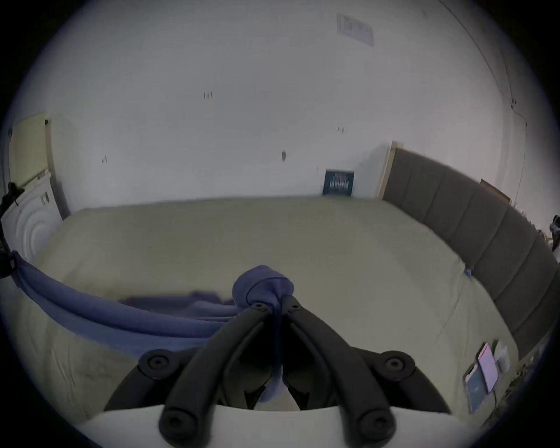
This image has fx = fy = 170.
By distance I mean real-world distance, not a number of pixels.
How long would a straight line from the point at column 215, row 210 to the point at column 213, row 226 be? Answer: 4.7 in
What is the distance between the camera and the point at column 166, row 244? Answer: 14.6 in
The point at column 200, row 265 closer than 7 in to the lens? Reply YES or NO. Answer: NO
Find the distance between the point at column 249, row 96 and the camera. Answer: 21.4 in
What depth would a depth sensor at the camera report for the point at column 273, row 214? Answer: 21.4 in
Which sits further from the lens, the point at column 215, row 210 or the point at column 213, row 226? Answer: the point at column 215, row 210
